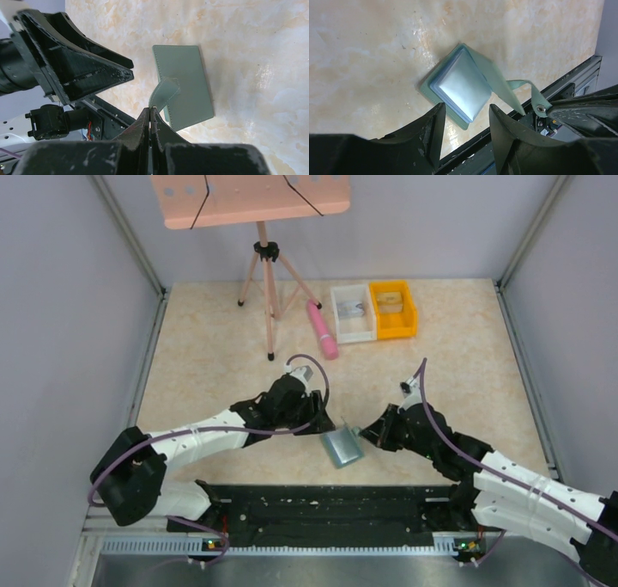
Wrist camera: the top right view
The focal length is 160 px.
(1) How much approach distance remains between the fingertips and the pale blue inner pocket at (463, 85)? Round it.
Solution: 6 centimetres
